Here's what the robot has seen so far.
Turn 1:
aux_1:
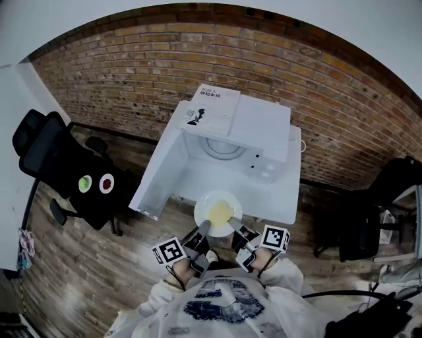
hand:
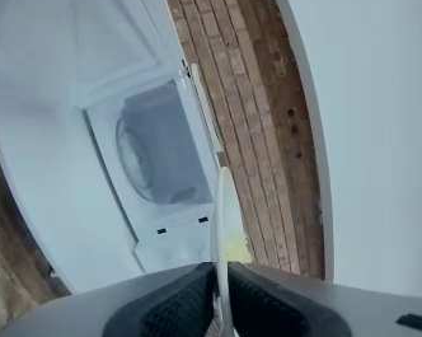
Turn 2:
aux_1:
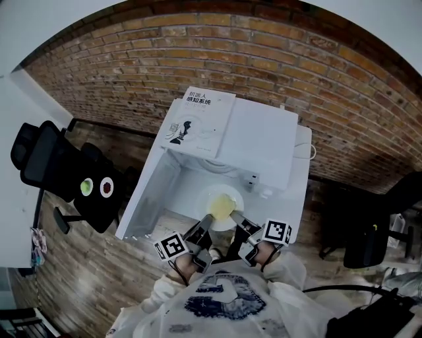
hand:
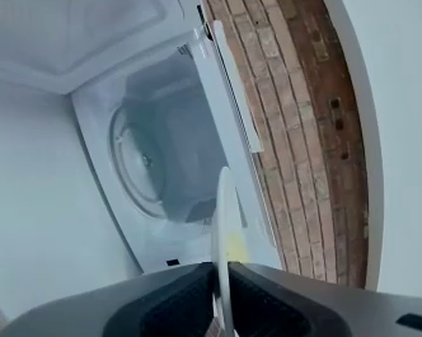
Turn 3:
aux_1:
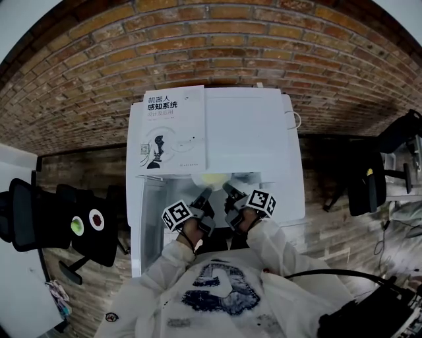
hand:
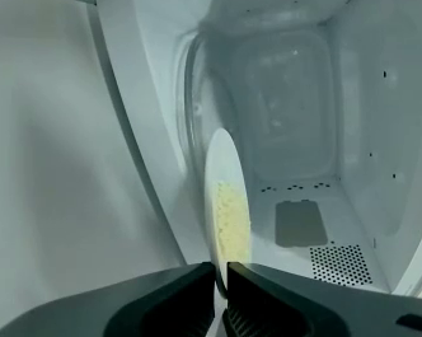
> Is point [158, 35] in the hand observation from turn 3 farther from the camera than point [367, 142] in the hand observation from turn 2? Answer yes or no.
No
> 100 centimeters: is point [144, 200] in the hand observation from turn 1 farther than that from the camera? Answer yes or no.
No
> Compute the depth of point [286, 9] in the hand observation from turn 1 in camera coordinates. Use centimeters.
About 59.0 centimeters
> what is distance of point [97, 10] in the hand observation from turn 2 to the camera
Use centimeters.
About 13.8 centimeters
